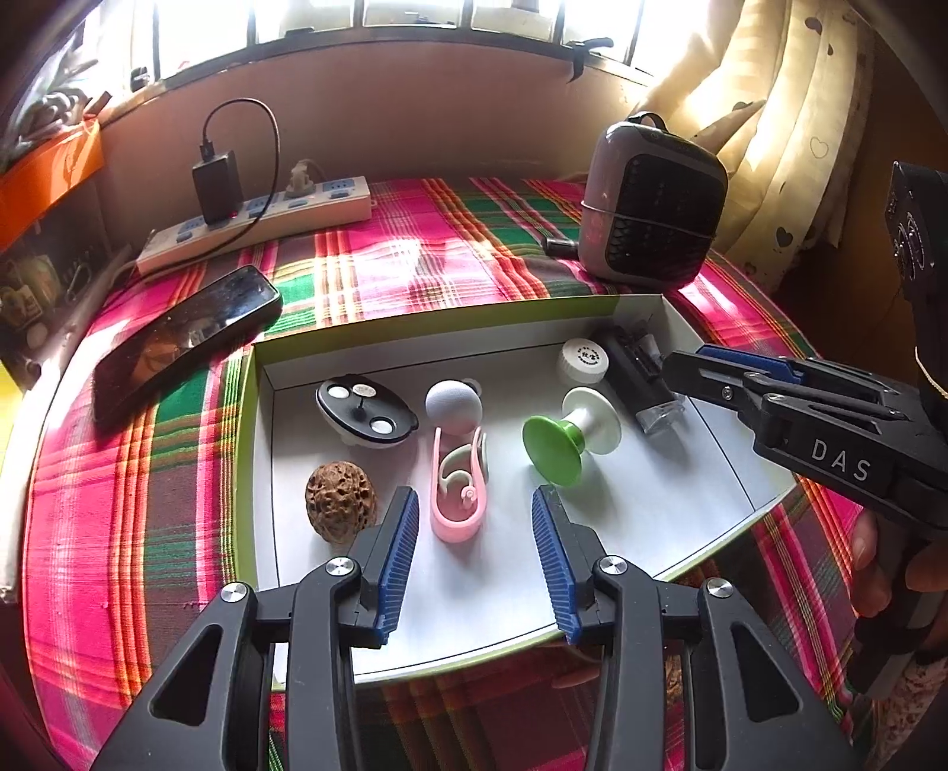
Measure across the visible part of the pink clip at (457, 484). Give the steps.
Actual span ≈ 2.1 cm
Edge pixels: (431, 484), (485, 484)
Apparent span = 485 - 431 = 54 px
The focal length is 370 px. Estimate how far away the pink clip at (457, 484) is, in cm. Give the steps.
Distance = focal length * actual span / apparent span = 370 * 2.1 / 54 = 14.4 cm
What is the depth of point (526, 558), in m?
0.14
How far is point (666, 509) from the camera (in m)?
0.15
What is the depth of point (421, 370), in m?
0.19
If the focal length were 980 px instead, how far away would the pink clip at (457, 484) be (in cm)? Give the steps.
Distance = focal length * actual span / apparent span = 980 * 2.1 / 54 = 38.1 cm
